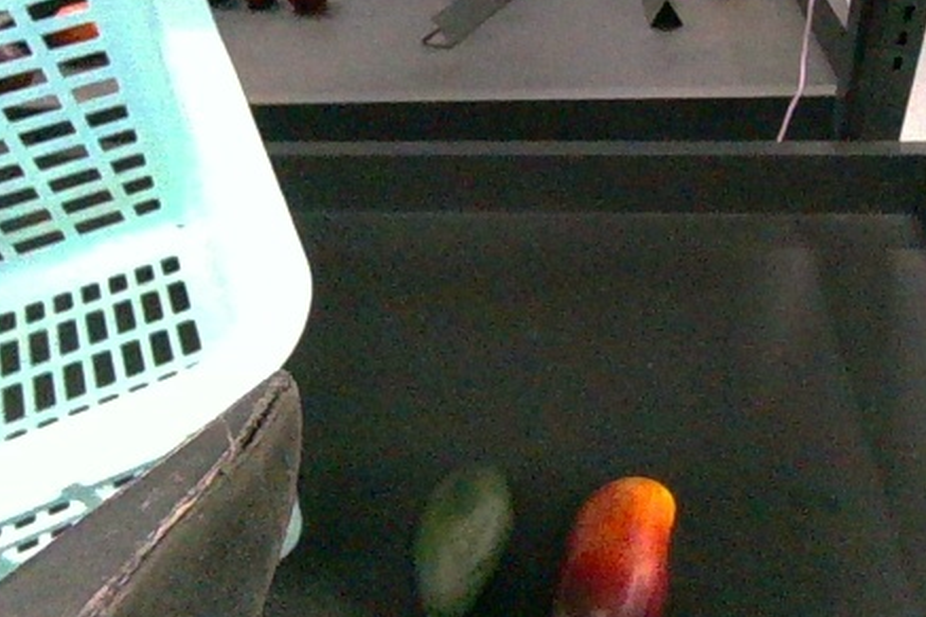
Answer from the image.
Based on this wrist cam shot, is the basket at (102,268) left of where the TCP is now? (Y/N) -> Y
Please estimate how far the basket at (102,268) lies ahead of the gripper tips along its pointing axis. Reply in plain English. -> Still 29.4 cm.
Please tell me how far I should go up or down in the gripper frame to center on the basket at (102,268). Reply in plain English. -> It's 17.4 cm down.
